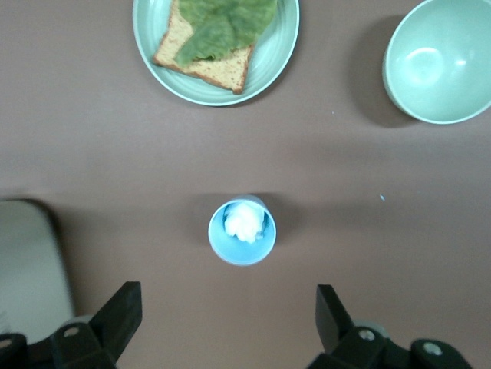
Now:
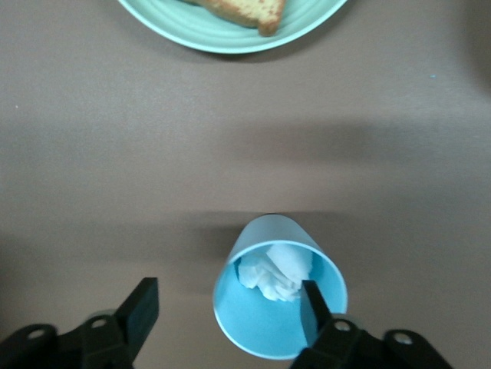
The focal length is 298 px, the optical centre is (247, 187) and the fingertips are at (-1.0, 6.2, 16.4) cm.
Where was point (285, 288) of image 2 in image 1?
[249, 232]
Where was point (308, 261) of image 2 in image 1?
[260, 216]
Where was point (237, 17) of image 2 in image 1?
[220, 86]
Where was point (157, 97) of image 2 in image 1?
[178, 127]
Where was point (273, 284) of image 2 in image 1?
[243, 231]
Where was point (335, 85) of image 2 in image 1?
[279, 120]
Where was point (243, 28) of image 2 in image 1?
[224, 90]
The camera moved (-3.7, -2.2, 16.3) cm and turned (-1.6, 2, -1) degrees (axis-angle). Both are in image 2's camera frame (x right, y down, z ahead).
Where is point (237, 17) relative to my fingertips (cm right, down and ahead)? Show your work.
Match in image 1: (220, 86)
Lens distortion: small
Without the rotation = (220, 86) rotated by (1.6, -2, 1) degrees = (211, 76)
Disparity in y = 76 - 17 = 59 px
Pixels from centre = 76 - 187 = -111 px
Depth = (focal length · move down - pixels from centre · move ahead) / disparity = (298 · (-2.2) - (-111) · 16.3) / 59 = (-655.6 - (-1809.3)) / 59 = 1153.7 / 59 = 19.6 cm
Right of the camera = (x - centre x) · depth / focal length = (237 - 247) · 19.6 / 298 = -0.7 cm
Down from the camera = (y - centre y) · depth / focal length = (17 - 187) · 19.6 / 298 = -11.2 cm
Offset = (right, down, depth) - fingertips = (-0.7, -11.2, 19.6) - (-1.0, 6.2, 16.4) = (0.3, -17.4, 3.2) cm
Would closing now pinch that exact spot? no
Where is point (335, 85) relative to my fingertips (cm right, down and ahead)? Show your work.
Match in image 1: (279, 120)
Lens distortion: small
Without the rotation = (279, 120) rotated by (1.6, -2, 1) degrees = (270, 112)
Disparity in x = 270 - 335 = -65 px
Pixels from centre = 270 - 247 = 23 px
Depth = (focal length · move right - pixels from centre · move ahead) / disparity = (298 · (-3.7) - 23 · 16.3) / (-65) = (-1102.6 - 374.9) / (-65) = -1477.5 / (-65) = 22.7 cm
Right of the camera = (x - centre x) · depth / focal length = (335 - 247) · 22.7 / 298 = 6.7 cm
Down from the camera = (y - centre y) · depth / focal length = (85 - 187) · 22.7 / 298 = -7.8 cm
Offset = (right, down, depth) - fingertips = (6.7, -7.8, 22.7) - (-1.0, 6.2, 16.4) = (7.7, -14.0, 6.3) cm
Would closing now pinch that exact spot? no
